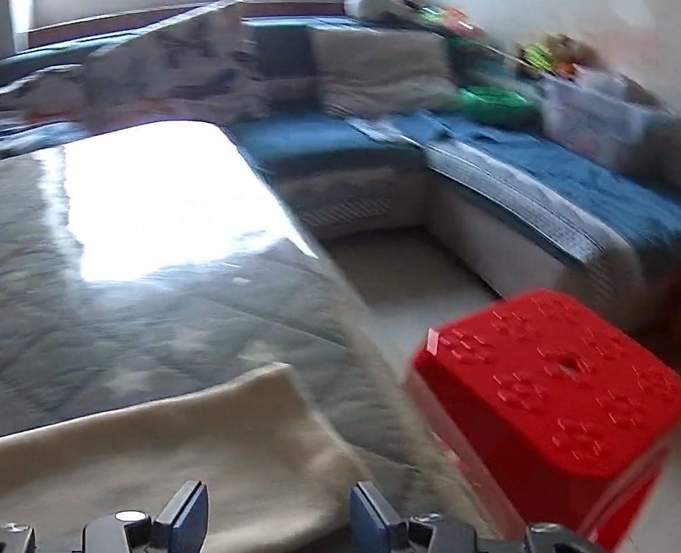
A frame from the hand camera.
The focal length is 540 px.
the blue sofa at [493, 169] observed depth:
1.50 m.
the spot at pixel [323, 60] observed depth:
2.07 m.
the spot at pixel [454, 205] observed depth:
1.65 m.
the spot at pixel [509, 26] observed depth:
2.23 m.
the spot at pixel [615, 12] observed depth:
1.66 m.
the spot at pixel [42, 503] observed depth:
0.16 m.
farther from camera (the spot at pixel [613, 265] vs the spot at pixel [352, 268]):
The spot at pixel [352, 268].
